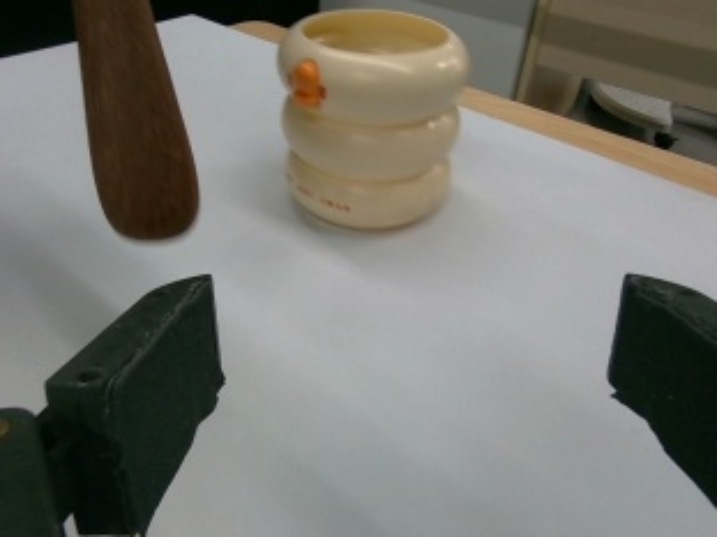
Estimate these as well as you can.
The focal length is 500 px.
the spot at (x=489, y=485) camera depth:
183 mm.
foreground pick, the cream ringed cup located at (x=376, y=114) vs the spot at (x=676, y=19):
The cream ringed cup located at (x=376, y=114).
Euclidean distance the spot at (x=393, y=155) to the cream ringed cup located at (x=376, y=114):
25 mm.
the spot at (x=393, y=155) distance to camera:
260 mm.
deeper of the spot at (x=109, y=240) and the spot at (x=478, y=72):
The spot at (x=478, y=72).
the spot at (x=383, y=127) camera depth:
253 mm.
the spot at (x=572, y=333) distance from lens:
241 mm.
